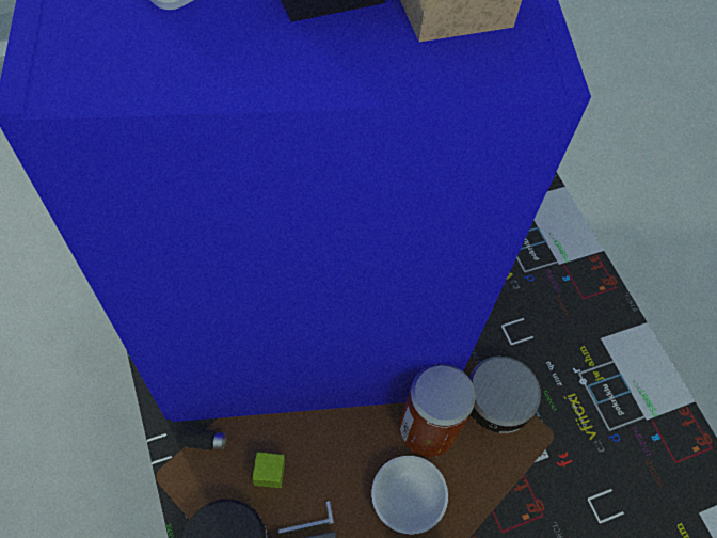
Measure how far the can near 436,409 and the plug near 204,439 are from each other. Answer in centimeters. Reply in plain English. Looks like 26.2 cm.
Length of the straight line joining the spot at pixel 364,58 and the block near 269,470? Answer in centimeters. Reply in plain English. I'd say 49.4 cm.
What is the distance between the camera and the block near 269,470? Answer in centimeters. Reply in plain English. The block near 269,470 sits about 76.9 cm away.
please estimate depth for the spot at pixel 258,407
Answer in centimeters. Reply in plain English. Approximately 80.8 cm.
I want the one farther from the camera, the plug near 204,439 or the spot at pixel 295,338. Reply in plain English. It's the plug near 204,439.
Compare the depth of the spot at pixel 364,58 and the spot at pixel 245,391; which is closer to the camera? Reply in plain English. I'd say the spot at pixel 364,58.
how about the can near 436,409, is it farther than 200 cm from the camera Nope.
